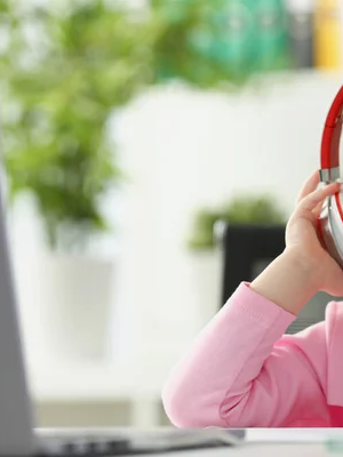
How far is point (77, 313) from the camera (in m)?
5.086
